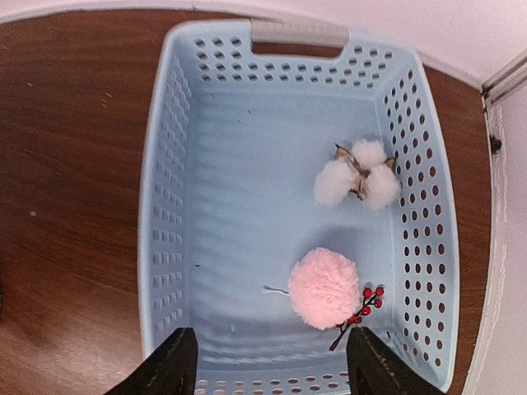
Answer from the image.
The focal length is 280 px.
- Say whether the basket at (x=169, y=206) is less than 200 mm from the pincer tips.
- yes
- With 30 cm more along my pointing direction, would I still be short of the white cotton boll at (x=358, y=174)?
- no
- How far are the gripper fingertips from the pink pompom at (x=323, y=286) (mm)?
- approximately 108 mm
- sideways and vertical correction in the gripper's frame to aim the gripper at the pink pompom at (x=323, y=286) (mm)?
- right by 38 mm; down by 51 mm
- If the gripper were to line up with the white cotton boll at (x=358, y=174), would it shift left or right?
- right
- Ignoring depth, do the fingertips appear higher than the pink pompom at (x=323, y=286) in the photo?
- no
